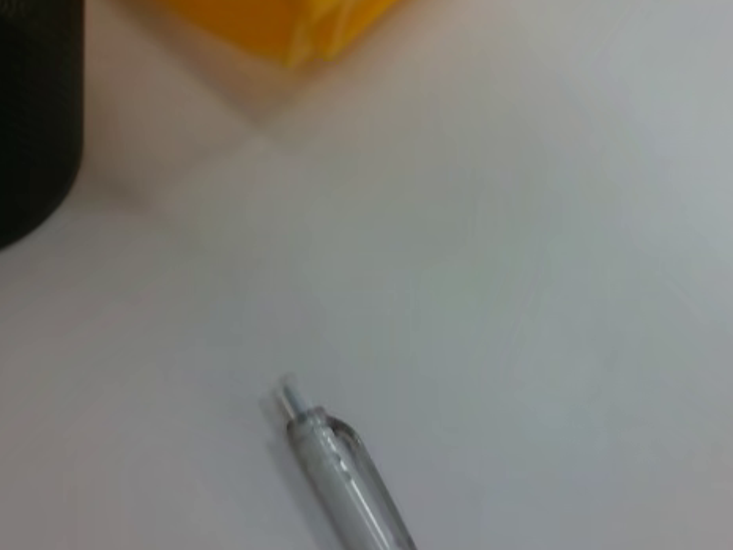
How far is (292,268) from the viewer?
26.9 centimetres

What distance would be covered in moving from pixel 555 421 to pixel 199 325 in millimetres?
102

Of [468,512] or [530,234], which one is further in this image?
[530,234]

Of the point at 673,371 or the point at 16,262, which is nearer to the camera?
the point at 16,262

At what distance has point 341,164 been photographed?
0.945ft

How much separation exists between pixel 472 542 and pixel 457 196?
10.3 centimetres

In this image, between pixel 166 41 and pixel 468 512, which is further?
pixel 166 41

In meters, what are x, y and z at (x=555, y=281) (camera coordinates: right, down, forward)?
(0.057, 0.002, 0.290)

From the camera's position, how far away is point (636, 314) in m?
0.292

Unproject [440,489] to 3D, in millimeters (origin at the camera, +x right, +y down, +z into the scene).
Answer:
(19, 56, 253)

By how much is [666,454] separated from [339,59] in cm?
15.4

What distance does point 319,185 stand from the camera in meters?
0.283

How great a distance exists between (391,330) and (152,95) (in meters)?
0.099

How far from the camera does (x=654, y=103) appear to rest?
1.084ft

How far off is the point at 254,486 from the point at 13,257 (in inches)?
3.40

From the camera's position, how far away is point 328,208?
28.1 cm

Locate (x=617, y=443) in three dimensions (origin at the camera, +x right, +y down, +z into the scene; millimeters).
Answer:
(70, 47, 272)

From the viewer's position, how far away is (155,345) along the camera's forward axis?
250mm

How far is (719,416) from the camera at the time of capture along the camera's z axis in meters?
0.284

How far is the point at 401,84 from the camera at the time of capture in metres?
0.307

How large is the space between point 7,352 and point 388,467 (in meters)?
0.101
